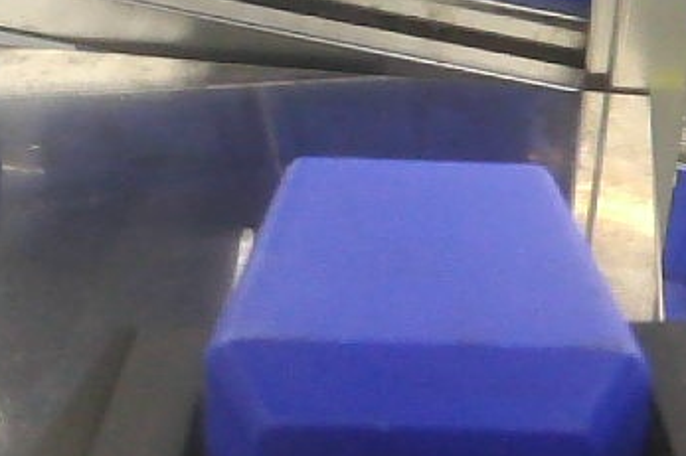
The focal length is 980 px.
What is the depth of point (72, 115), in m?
0.588
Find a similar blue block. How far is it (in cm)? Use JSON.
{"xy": [428, 380], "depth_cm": 8.3}
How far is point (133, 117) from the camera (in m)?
0.588
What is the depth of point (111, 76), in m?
0.630
